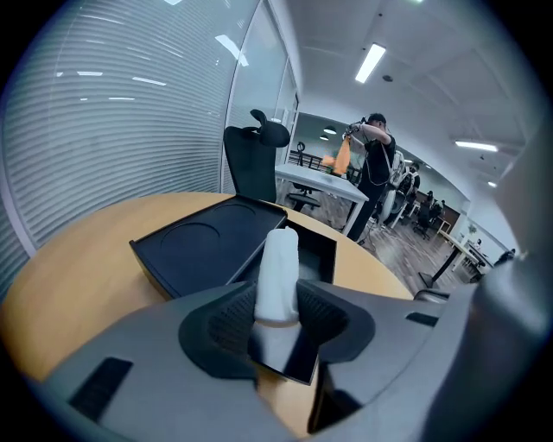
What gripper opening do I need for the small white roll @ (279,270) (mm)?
32 millimetres
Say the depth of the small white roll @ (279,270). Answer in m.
0.101 metres
